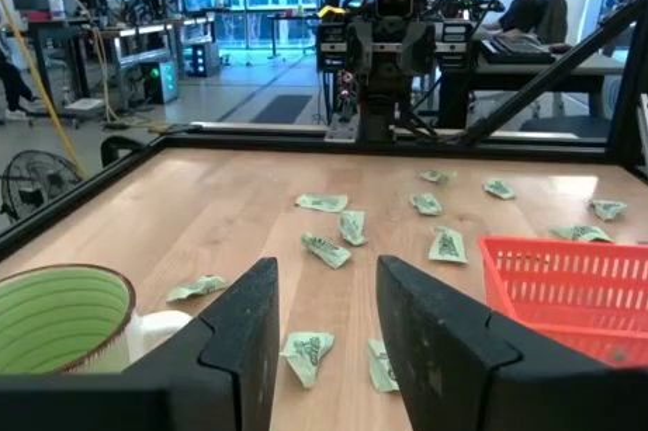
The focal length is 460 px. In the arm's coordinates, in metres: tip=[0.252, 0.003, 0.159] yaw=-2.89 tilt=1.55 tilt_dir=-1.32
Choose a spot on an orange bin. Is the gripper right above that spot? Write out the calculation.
Orange bin: at (626, 301)
Spot straight below the gripper: below the picture
Offset right in the picture ≈ 0.257 m
Offset up in the picture ≈ 0.205 m
Picture right, in the arm's axes = (cos(yaw), sin(yaw)) = (cos(-2.89), sin(-2.89)) = (-0.969, -0.249)
Picture up, in the arm's axes = (-sin(yaw), cos(yaw)) = (0.249, -0.969)
Move = offset right · picture right + offset up · picture up = 0.257 · (-0.969, -0.249) + 0.205 · (0.249, -0.969) = (-0.198, -0.263) m
New position = tip + move = (0.252, 0.003) + (-0.198, -0.263) = (0.054, -0.260) m
Length of the move = √((-0.198)² + (-0.263)²) = 0.329 m
Lined up (within 0.02 m)? 0.329 ≥ 0.02, so no
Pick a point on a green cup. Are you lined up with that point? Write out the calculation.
Green cup: at (51, 322)
Spot straight below the gripper: below the picture
Offset right in the picture ≈ -0.134 m
Offset up in the picture ≈ 0.105 m
Picture right, in the arm's axes = (cos(yaw), sin(yaw)) = (cos(-2.89), sin(-2.89)) = (-0.969, -0.249)
Picture up, in the arm's axes = (-sin(yaw), cos(yaw)) = (0.249, -0.969)
Move = offset right · picture right + offset up · picture up = -0.134 · (-0.969, -0.249) + 0.105 · (0.249, -0.969) = (0.156, -0.068) m
New position = tip + move = (0.252, 0.003) + (0.156, -0.068) = (0.408, -0.065) m
Length of the move = √(0.156² + (-0.068)²) = 0.170 m
Lined up (within 0.02 m)? 0.170 ≥ 0.02, so no
